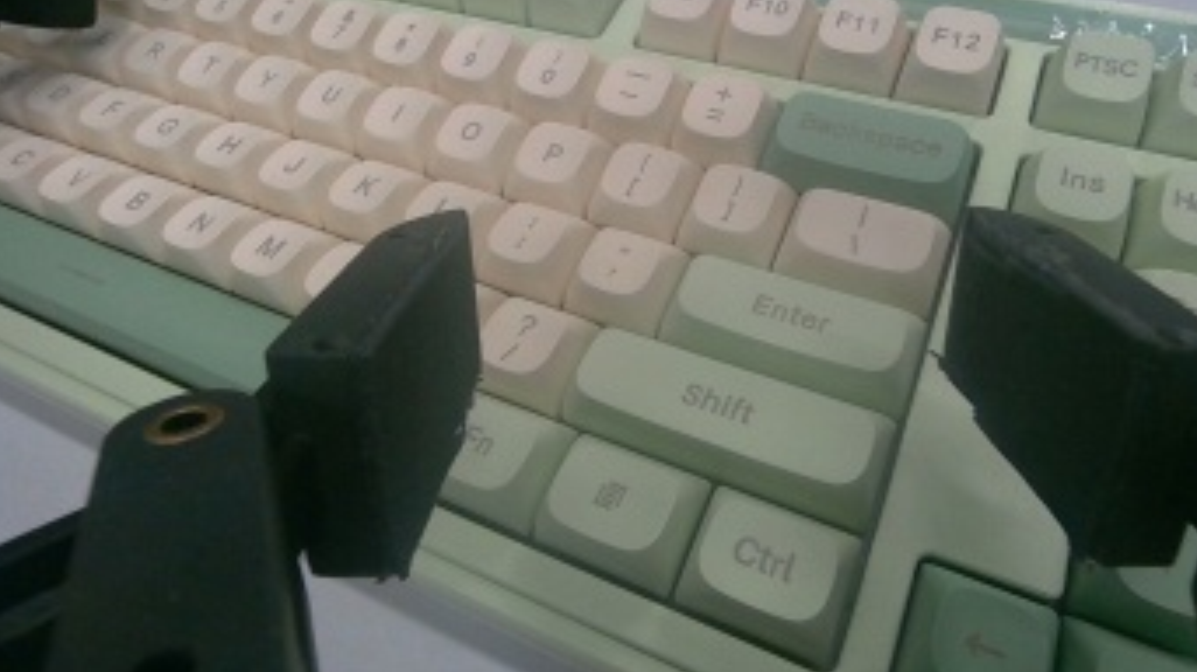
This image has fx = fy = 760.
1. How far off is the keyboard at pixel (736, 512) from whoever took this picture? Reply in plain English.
The depth of the keyboard at pixel (736, 512) is 4 inches.
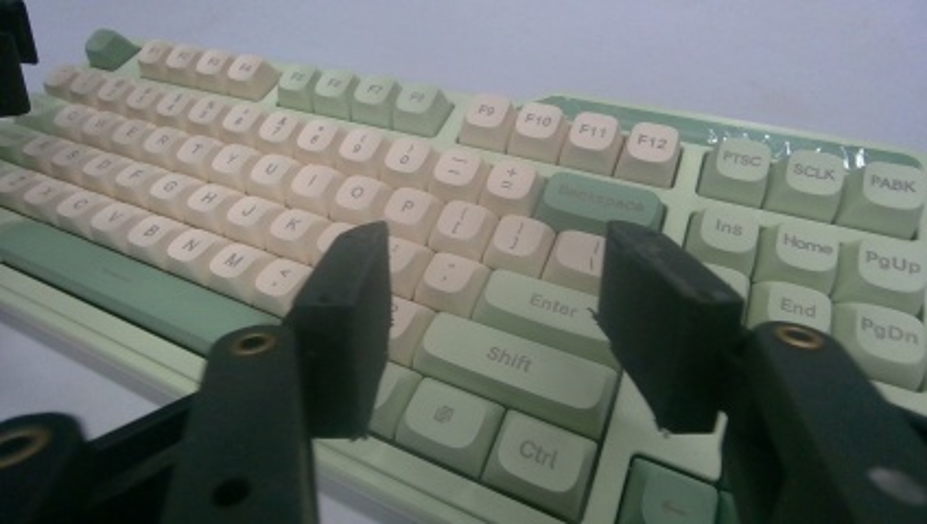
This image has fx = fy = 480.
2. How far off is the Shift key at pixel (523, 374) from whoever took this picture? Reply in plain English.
The depth of the Shift key at pixel (523, 374) is 5 inches.
